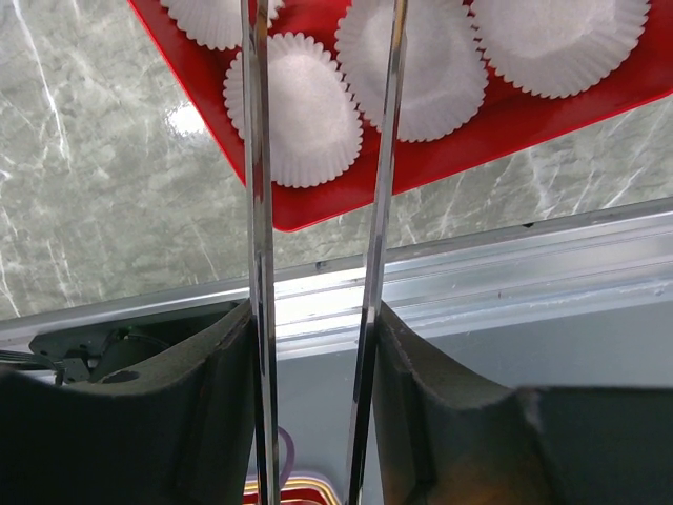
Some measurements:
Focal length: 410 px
If the white paper cup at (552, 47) were moved across to the opposite side of the gripper, which way would it go in the image, right or left? -> left
During a left-to-right gripper sweep in the camera's view, is the white paper cup reached after or before the gripper's present spot? -> after
